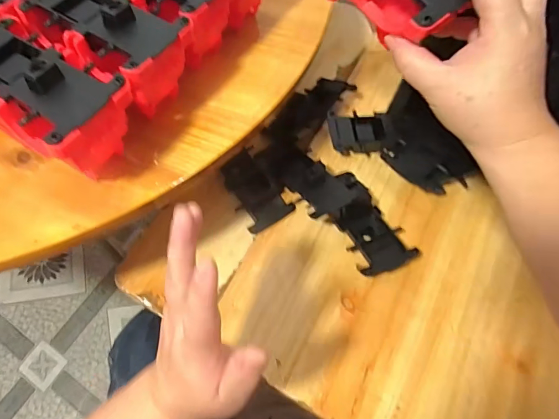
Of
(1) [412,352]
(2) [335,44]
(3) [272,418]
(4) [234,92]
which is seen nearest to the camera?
(4) [234,92]

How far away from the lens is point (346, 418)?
45.4 centimetres

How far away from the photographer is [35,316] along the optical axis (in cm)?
94.7

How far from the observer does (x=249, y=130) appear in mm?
389

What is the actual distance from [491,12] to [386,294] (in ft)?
1.091

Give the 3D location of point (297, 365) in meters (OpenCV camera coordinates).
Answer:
(0.015, 0.169, 0.469)

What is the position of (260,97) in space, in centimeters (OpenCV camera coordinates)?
(-2.2, -11.8, 41.0)

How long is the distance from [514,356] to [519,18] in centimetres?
37.6

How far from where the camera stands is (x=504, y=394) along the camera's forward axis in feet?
1.597

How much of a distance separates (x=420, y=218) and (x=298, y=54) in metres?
0.273

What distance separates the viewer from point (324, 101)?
24.85 inches

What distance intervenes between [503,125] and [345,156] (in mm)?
316

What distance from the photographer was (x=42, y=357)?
0.907m

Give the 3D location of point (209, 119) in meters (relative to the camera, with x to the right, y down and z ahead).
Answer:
(-0.072, -0.092, 0.392)

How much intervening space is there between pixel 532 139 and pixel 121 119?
0.290 m

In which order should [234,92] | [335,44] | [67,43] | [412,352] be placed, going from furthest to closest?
[335,44] > [412,352] > [234,92] > [67,43]

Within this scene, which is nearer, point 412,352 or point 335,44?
point 412,352

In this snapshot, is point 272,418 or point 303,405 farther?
point 272,418

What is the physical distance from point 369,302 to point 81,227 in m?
0.342

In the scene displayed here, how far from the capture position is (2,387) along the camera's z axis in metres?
0.872

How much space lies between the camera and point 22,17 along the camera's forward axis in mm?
315

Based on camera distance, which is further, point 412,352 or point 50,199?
point 412,352

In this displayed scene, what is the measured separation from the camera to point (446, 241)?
1.823ft
